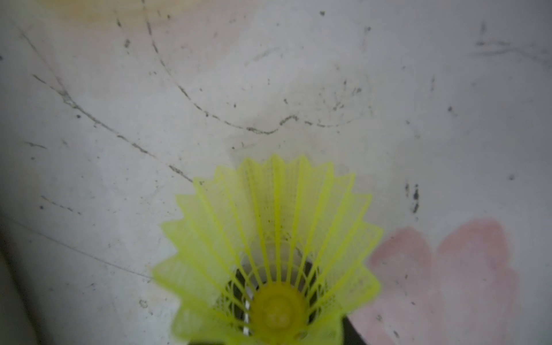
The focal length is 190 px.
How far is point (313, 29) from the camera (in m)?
0.079
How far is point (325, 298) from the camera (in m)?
0.073
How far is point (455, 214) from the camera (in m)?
0.088
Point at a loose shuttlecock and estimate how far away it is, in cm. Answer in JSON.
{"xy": [275, 239], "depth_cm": 9.5}
